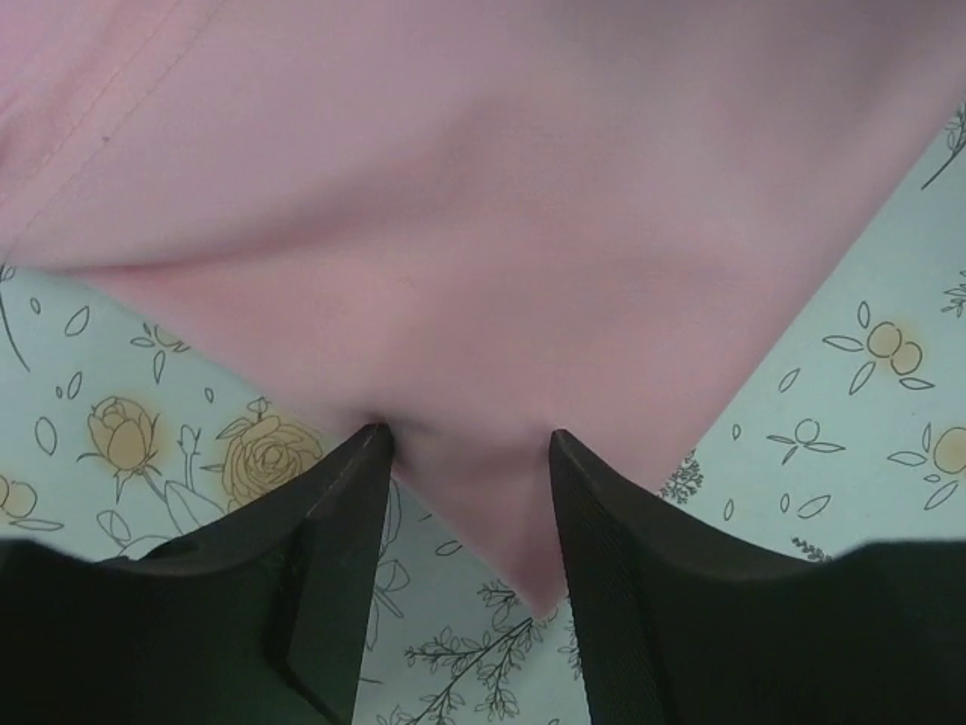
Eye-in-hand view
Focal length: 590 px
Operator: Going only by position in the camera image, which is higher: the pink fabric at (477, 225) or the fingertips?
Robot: the pink fabric at (477, 225)
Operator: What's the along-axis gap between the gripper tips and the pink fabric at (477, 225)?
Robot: 0.037 meters
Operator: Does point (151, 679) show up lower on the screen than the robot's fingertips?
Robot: yes
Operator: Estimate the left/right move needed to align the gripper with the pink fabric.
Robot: right 0.003 meters
